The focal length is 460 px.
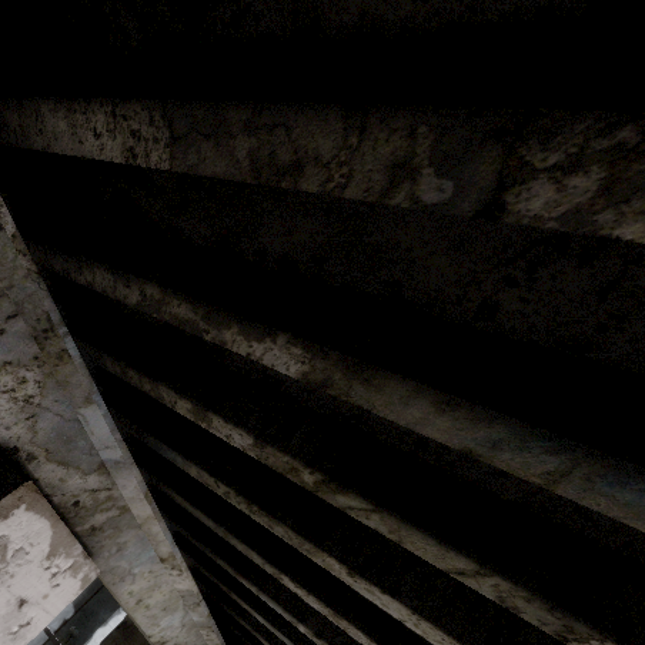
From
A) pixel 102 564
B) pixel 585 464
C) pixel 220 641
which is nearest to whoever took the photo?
pixel 585 464

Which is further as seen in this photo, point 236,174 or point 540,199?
point 236,174

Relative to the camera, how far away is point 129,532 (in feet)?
7.74

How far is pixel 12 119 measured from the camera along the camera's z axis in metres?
1.42

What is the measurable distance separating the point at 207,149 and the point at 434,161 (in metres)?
0.51

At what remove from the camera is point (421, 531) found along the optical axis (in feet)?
4.16

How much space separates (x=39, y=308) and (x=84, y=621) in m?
20.0

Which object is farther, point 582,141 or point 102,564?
point 102,564

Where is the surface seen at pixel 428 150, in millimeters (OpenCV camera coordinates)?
(154, -255, 735)

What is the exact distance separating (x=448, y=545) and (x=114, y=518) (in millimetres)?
1831

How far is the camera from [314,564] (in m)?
2.17

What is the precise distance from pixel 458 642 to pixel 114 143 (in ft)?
6.03

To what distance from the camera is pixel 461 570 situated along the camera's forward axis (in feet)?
4.11

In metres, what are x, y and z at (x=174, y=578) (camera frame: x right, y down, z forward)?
(-0.96, 1.67, 2.75)

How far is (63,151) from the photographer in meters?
1.34

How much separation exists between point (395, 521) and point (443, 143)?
40.8 inches

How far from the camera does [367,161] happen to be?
80 centimetres

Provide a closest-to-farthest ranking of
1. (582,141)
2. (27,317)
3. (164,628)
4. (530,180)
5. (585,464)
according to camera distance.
(582,141) → (530,180) → (585,464) → (27,317) → (164,628)

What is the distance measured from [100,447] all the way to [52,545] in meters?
0.50

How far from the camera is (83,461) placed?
78.4 inches

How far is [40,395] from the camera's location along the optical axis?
1741 mm

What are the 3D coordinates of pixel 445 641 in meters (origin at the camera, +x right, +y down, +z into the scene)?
(0.42, 1.09, 1.53)

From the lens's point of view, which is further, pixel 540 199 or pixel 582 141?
pixel 540 199
